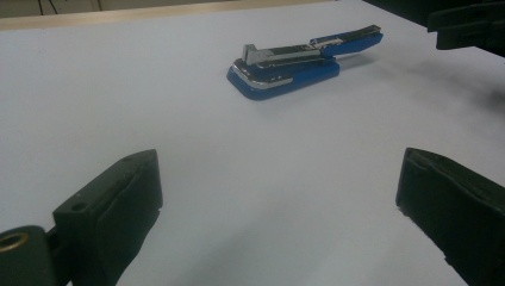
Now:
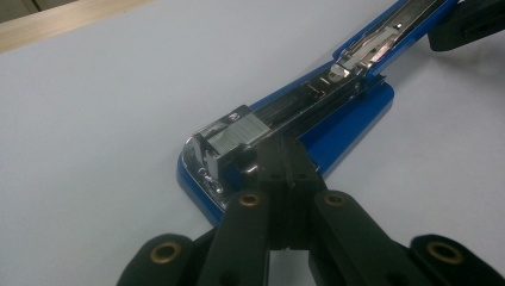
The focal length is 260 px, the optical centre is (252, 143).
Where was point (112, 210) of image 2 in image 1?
[197, 81]
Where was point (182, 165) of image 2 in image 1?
[232, 68]
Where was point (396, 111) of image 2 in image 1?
[339, 78]
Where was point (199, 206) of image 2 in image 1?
[236, 85]
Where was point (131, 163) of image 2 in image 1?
[205, 69]
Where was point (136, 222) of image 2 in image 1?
[208, 86]
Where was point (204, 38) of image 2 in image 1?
[244, 32]
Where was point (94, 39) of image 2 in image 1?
[185, 21]
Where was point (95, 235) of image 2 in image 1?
[190, 86]
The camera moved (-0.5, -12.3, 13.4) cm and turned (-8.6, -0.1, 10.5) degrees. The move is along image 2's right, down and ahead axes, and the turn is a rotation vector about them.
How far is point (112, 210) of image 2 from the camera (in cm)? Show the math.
Same point in image 1: (197, 81)
Lens distortion: small
Without the rotation = (197, 81) rotated by (8.6, 0.1, -10.5) degrees = (180, 50)
Shift in y = 50 − 210 = -160 px
Pixels from centre = 50 − 143 = -93 px
Depth = (focal length × move down − pixels from centre × move ahead) ÷ shift = (260 × (-12.3) − (-93) × 13.4) ÷ (-160) = (-3198 − (-1246.2)) ÷ (-160) = -1951.8 ÷ (-160) = 12.2 cm
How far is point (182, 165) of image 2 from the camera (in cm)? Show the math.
Same point in image 1: (232, 68)
Lens distortion: small
Without the rotation = (232, 68) rotated by (8.6, 0.1, -10.5) degrees = (214, 29)
Shift in y = 29 − 165 = -136 px
Pixels from centre = 29 − 143 = -114 px
Depth = (focal length × move down − pixels from centre × move ahead) ÷ shift = (260 × (-12.3) − (-114) × 13.4) ÷ (-136) = (-3198 − (-1527.6)) ÷ (-136) = -1670.4 ÷ (-136) = 12.3 cm
